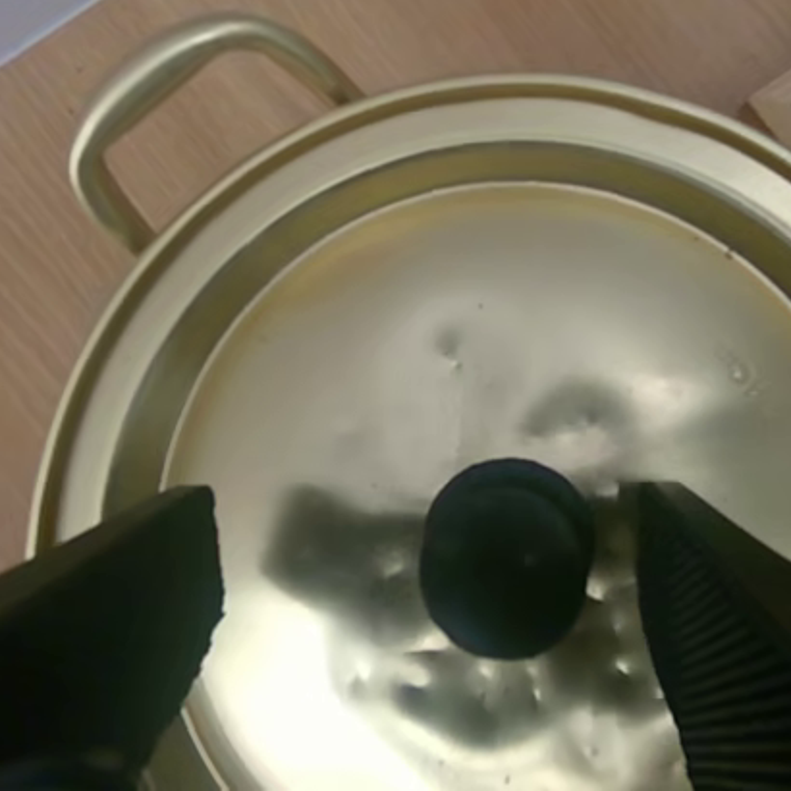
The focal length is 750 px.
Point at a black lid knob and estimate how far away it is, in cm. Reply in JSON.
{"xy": [508, 525], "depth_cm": 10.3}
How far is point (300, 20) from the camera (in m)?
0.23
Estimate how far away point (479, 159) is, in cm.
14.2
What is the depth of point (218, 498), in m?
0.14
